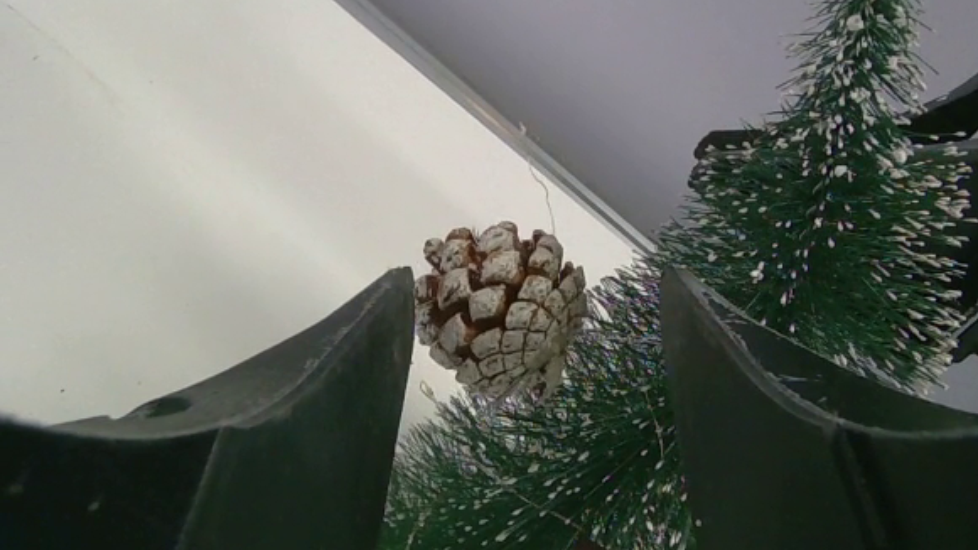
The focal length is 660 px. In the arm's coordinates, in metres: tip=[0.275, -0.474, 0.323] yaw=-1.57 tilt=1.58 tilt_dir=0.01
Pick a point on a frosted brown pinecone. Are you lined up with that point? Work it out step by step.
Frosted brown pinecone: pixel (499, 302)
Spot straight below the gripper: (512, 312)
Gap right in the image ≈ -0.004 m
Gap up in the image ≈ 0.002 m
Image right, in the arm's axes = (cos(yaw), sin(yaw)) = (cos(-1.57), sin(-1.57)) = (0.001, -1.000)
Image up, in the arm's axes = (-sin(yaw), cos(yaw)) = (1.000, 0.001)
Move = gap right · image right + gap up · image up = -0.004 · (0.001, -1.000) + 0.002 · (1.000, 0.001) = (0.002, 0.004) m
Goal = tip + move = (0.275, -0.474) + (0.002, 0.004) = (0.277, -0.470) m
Length of the move = √(0.002² + 0.004²) = 0.004 m
Lined up (within 0.02 m)? 0.004 < 0.02, so yes
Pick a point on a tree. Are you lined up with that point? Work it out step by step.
Tree: pixel (815, 223)
Spot straight below the gripper: (512, 312)
Gap right in the image ≈ 0.067 m
Gap up in the image ≈ 0.025 m
Image right, in the arm's axes = (cos(yaw), sin(yaw)) = (cos(-1.57), sin(-1.57)) = (0.001, -1.000)
Image up, in the arm's axes = (-sin(yaw), cos(yaw)) = (1.000, 0.001)
Move = gap right · image right + gap up · image up = 0.067 · (0.001, -1.000) + 0.025 · (1.000, 0.001) = (0.025, -0.067) m
Goal = tip + move = (0.275, -0.474) + (0.025, -0.067) = (0.300, -0.541) m
Length of the move = √(0.025² + (-0.067)²) = 0.072 m
Lined up (within 0.02 m)? 0.072 ≥ 0.02, so no
